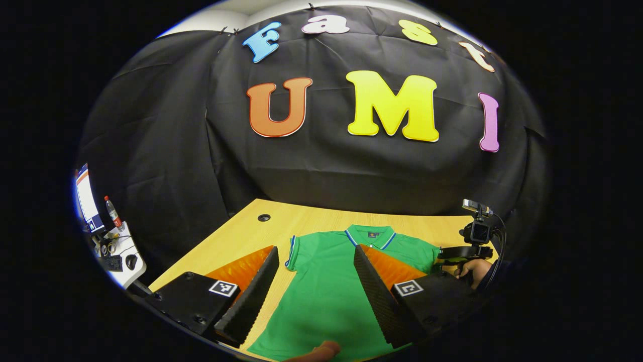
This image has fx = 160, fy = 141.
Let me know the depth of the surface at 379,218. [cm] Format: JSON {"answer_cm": 58.9}
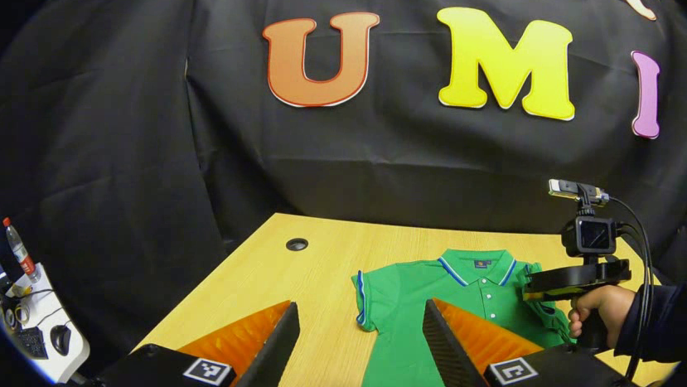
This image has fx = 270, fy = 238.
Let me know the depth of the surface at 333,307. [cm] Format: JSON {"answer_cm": 40.8}
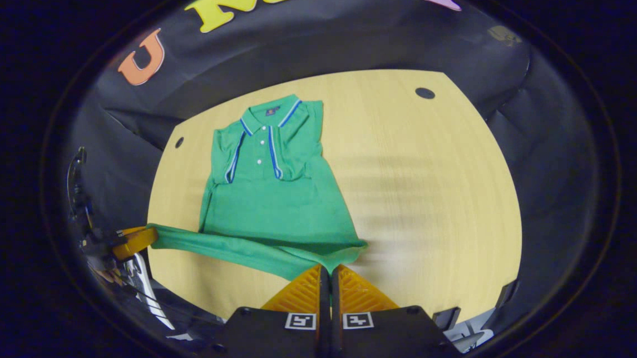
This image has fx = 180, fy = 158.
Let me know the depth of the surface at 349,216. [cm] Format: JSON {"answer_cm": 28.8}
